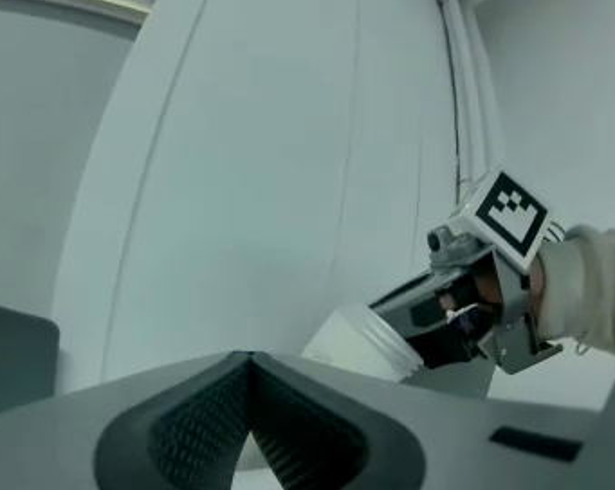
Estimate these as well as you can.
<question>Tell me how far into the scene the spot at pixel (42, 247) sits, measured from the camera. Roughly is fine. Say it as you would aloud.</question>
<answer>forty centimetres</answer>
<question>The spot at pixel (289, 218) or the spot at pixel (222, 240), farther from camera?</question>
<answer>the spot at pixel (289, 218)</answer>
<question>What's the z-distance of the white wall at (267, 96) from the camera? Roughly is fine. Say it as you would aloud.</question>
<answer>fifty-four centimetres</answer>
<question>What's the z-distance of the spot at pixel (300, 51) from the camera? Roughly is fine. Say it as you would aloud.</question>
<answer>sixty centimetres</answer>
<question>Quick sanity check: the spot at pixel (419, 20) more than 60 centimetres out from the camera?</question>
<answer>yep</answer>
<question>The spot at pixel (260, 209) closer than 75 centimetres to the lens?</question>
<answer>yep</answer>
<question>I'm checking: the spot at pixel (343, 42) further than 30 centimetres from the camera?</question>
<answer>yep</answer>
